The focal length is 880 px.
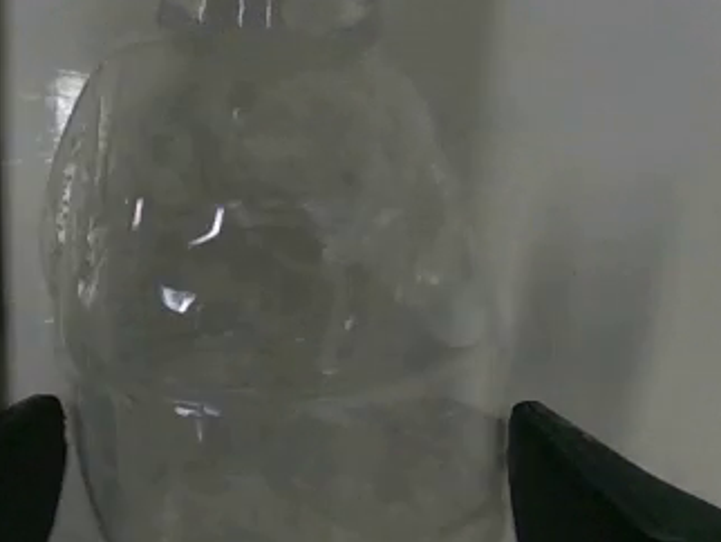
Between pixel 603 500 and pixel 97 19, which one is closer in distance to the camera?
pixel 603 500

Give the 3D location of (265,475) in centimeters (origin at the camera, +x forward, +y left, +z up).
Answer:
(14.4, 1.6, -3.4)

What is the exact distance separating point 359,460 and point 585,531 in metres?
0.049

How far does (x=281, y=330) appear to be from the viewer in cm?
13.6

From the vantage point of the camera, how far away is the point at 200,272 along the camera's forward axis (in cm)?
13.3

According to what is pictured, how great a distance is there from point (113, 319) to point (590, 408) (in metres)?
0.081

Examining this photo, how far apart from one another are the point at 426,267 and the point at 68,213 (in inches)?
2.28

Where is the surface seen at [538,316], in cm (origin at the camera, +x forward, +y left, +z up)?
(14.6, -2.9, -0.8)

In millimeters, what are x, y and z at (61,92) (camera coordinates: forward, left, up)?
(137, 47, 28)

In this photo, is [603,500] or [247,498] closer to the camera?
[603,500]

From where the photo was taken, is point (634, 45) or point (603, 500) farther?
point (634, 45)

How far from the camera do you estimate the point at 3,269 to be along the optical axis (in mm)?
149

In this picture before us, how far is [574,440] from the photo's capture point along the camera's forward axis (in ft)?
0.397

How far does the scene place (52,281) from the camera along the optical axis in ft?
0.482

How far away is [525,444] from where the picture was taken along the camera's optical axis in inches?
5.24

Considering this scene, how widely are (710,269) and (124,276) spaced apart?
92 mm

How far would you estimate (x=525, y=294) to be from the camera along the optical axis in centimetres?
14.4

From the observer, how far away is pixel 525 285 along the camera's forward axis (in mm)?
144

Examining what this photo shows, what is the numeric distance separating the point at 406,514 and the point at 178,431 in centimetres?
4.1

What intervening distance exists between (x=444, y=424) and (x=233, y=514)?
1.51 inches

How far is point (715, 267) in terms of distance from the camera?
140mm
